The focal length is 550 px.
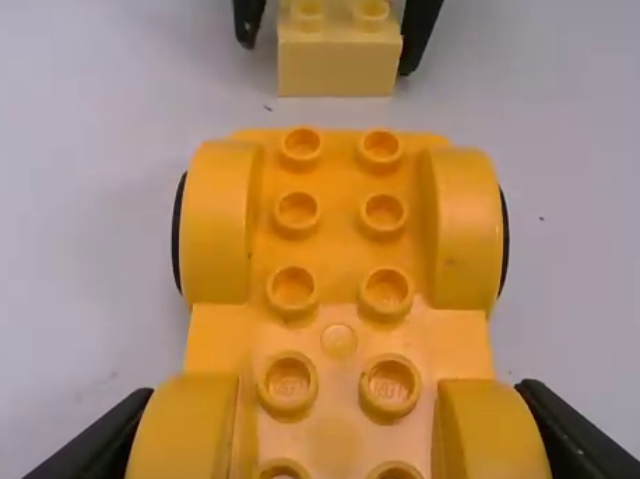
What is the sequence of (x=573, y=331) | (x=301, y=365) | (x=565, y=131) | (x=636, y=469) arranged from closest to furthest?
(x=636, y=469) → (x=301, y=365) → (x=573, y=331) → (x=565, y=131)

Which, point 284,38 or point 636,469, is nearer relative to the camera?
point 636,469

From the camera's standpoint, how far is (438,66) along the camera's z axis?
0.521 ft

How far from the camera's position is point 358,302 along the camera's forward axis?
0.094 metres

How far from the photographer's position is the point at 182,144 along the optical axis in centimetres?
13.8

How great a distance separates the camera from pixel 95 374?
0.107 meters

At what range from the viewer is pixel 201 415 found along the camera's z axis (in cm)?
7.7

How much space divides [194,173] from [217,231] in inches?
0.45

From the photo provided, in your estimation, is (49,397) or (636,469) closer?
(636,469)

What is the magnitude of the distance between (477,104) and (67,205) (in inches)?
4.33

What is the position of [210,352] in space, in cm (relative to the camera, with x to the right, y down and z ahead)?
(-1.8, 1.9, 9.1)

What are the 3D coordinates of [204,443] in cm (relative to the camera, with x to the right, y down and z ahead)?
(-1.5, 2.7, 7.3)

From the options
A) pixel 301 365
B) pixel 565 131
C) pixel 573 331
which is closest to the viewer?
pixel 301 365

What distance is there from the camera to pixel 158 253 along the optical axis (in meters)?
0.122

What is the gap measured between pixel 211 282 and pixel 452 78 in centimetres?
10.1

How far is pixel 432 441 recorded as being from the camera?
84mm

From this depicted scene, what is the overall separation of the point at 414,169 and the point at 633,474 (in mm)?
64

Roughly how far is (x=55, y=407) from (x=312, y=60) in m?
0.097

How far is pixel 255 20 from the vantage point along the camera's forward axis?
14.1 centimetres

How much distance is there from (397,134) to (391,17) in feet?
0.155

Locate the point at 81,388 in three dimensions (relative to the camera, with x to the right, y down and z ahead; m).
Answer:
(-0.046, 0.028, 0.106)

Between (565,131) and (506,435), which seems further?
(565,131)

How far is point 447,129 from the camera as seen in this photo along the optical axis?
0.479 ft
